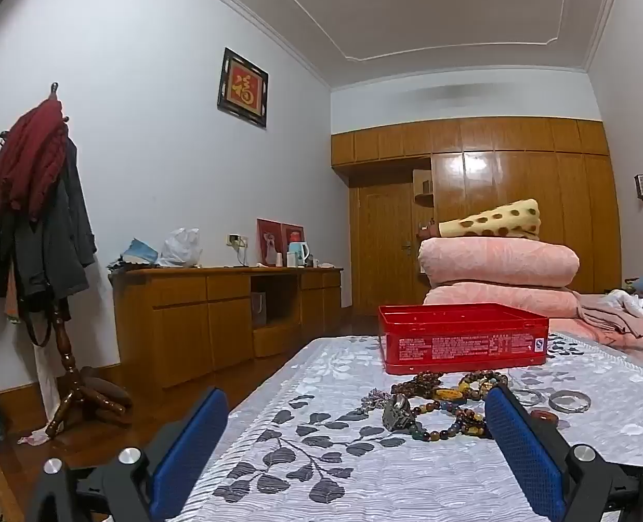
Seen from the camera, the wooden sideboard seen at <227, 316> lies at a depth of 1.826 metres.
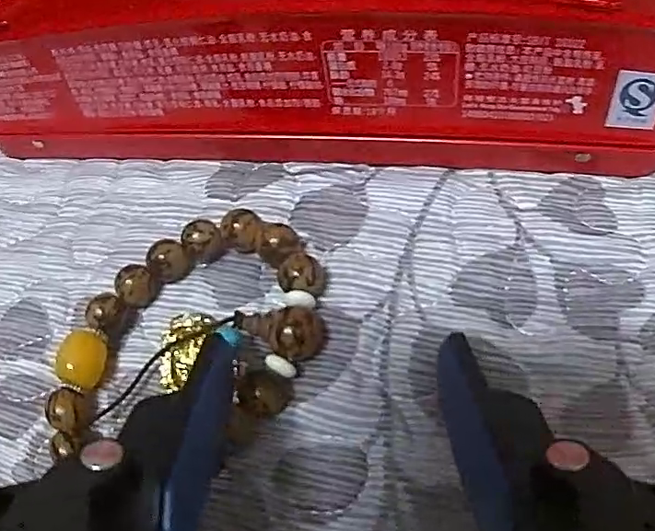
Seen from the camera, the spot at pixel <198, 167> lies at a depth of 0.174 metres.
